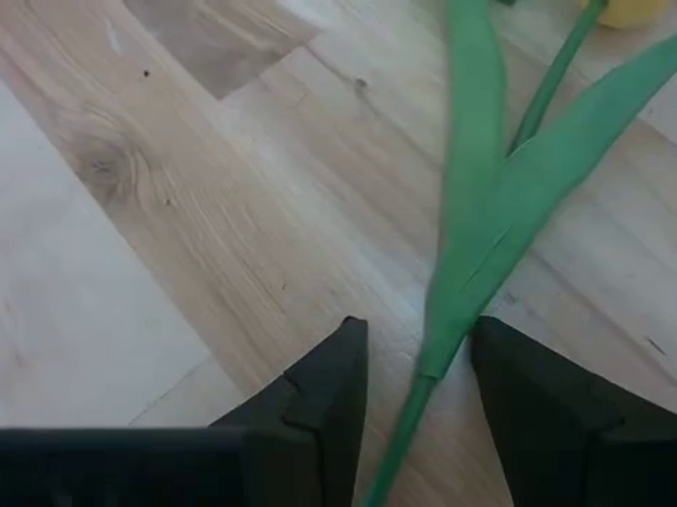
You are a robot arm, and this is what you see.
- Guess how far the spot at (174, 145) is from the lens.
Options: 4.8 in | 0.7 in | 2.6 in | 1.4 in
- 4.8 in
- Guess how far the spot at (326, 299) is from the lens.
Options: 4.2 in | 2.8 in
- 4.2 in
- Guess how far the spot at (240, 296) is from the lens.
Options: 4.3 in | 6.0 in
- 4.3 in
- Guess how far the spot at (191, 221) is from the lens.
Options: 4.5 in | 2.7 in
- 4.5 in
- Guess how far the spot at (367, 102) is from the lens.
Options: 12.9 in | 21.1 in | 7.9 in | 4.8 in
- 4.8 in
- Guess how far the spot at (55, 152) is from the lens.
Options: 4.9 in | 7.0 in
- 4.9 in
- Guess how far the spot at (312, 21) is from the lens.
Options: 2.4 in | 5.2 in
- 5.2 in
